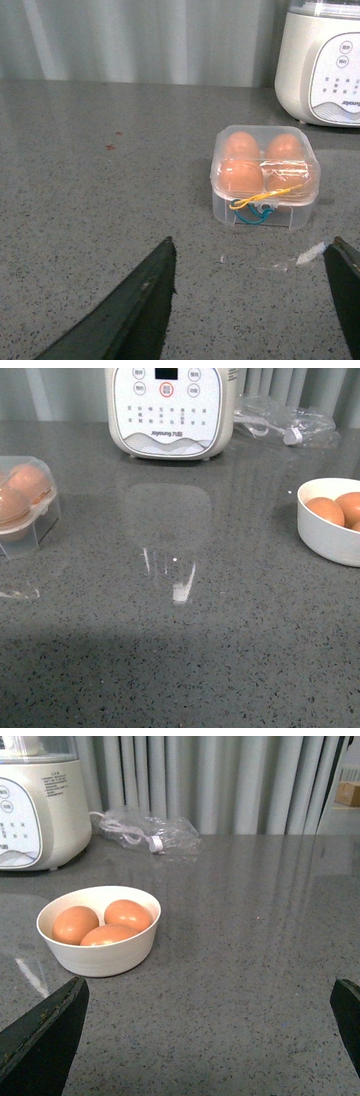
[request] Along the approach axis only, how far from the fingertips to the egg at (239, 174)? Reply in plain English.
[reply] Roughly 15.2 cm.
[request] Is the closest approach of the TCP's axis to the egg at (239, 174) within 3 cm? Reply YES or NO.
[reply] NO
